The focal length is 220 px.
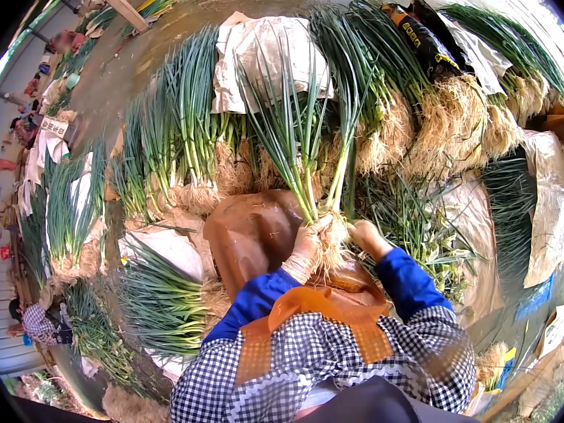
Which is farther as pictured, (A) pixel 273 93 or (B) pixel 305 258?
(A) pixel 273 93

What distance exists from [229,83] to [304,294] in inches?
23.44

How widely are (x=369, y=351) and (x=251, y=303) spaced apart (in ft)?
0.823

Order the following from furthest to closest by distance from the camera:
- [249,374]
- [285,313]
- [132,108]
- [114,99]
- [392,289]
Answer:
[114,99], [132,108], [392,289], [285,313], [249,374]

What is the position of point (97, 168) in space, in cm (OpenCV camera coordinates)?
(-147.4, -34.5, 122.5)

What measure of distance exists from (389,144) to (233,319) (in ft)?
1.865

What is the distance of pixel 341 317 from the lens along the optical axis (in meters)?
0.310

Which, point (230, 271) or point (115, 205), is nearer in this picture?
point (230, 271)

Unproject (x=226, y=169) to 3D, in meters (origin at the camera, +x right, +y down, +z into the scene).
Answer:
(-0.163, -0.123, 0.612)

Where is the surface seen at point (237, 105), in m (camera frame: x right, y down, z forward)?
(-0.129, -0.302, 0.554)

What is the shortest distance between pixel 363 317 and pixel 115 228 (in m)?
1.532

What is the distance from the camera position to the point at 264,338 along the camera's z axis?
27.0cm

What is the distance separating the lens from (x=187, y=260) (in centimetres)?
92.7

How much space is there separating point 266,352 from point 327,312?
0.138m

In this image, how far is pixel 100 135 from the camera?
1.335 metres

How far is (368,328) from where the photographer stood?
262 millimetres

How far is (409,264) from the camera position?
42.6 centimetres

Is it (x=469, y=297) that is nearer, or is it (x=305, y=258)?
(x=305, y=258)

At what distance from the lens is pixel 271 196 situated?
552 mm

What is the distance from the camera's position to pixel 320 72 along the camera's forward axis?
521 mm

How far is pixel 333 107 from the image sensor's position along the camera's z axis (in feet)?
1.852

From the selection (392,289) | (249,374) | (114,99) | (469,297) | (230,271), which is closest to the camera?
(249,374)

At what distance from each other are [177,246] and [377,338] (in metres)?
0.916
